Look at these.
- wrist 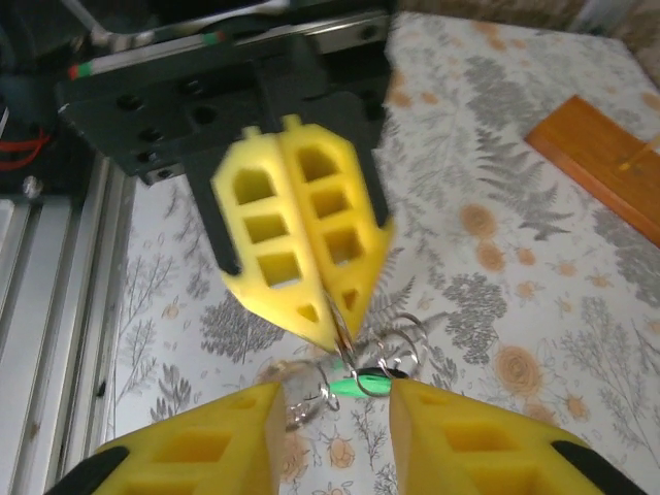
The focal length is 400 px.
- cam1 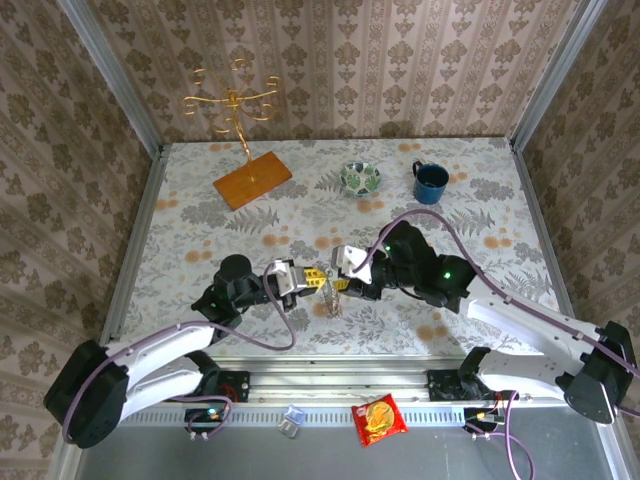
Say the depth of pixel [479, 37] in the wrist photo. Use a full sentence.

Pixel [479, 37] in the wrist photo lies at roughly 57.5 centimeters from the camera.

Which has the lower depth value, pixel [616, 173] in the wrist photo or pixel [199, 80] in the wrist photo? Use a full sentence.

Weighing pixel [616, 173] in the wrist photo against pixel [199, 80] in the wrist photo for camera distance, the nearer is pixel [199, 80] in the wrist photo.

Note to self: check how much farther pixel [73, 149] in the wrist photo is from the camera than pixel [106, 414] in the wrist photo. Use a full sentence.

Taking pixel [106, 414] in the wrist photo as the reference, pixel [73, 149] in the wrist photo is farther away by 8.1 centimeters.

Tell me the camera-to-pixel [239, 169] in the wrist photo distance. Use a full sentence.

In camera coordinates, pixel [239, 169] in the wrist photo has a depth of 10.5 centimeters.

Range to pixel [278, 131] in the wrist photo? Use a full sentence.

The camera sees pixel [278, 131] in the wrist photo at a depth of 10.6 centimeters.

